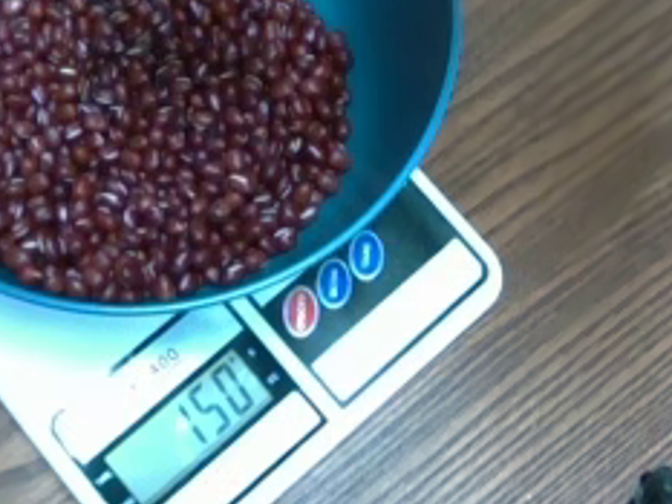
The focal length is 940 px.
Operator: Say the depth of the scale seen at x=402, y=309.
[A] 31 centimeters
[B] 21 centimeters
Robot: [A] 31 centimeters
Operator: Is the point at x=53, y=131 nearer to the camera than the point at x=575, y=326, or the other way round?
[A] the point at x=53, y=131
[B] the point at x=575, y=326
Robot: [A] the point at x=53, y=131
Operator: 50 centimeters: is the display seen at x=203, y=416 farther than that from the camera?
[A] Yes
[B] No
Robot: [B] No
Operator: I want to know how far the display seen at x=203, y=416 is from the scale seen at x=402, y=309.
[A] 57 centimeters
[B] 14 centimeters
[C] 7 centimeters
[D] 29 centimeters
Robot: [C] 7 centimeters
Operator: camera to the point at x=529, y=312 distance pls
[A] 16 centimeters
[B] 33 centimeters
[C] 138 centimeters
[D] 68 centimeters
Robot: [B] 33 centimeters
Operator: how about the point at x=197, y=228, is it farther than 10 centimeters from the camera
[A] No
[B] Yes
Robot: [B] Yes
